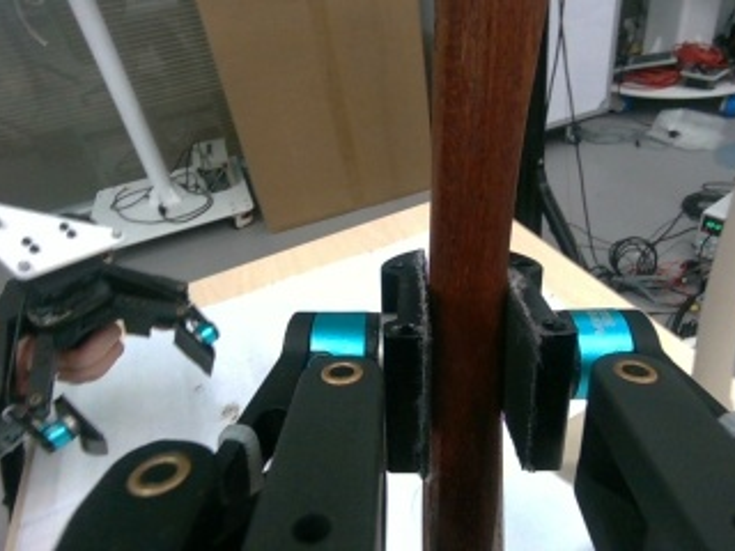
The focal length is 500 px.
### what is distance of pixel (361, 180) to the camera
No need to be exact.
2.05 metres

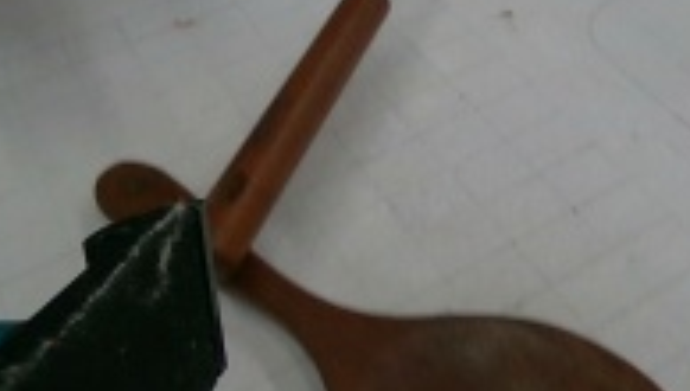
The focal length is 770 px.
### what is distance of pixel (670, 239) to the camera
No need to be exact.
0.23 metres

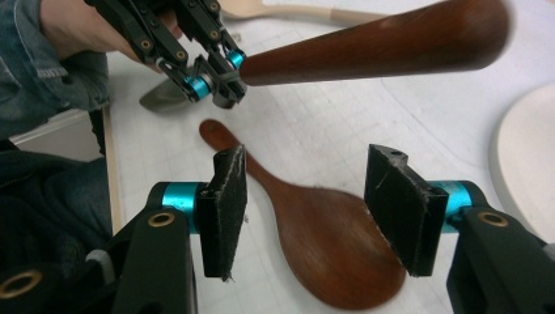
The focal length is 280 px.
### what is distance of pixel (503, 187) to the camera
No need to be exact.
0.20 metres

